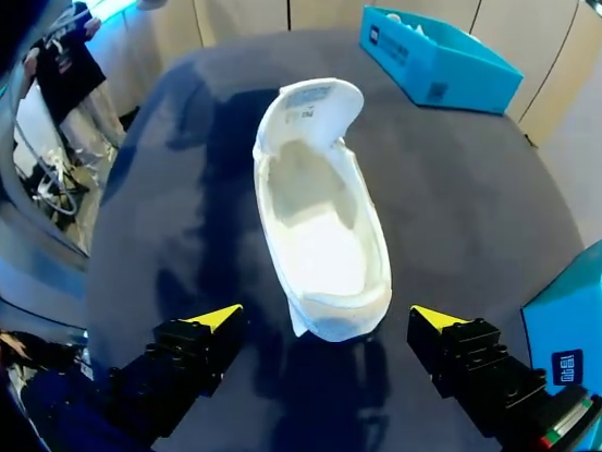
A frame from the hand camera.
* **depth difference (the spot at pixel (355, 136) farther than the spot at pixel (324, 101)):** 0.183 m
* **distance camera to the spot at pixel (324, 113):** 0.157 m
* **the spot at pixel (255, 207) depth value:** 0.281 m
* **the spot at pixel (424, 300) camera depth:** 0.216 m
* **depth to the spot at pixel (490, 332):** 0.056 m
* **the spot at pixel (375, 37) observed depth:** 0.422 m
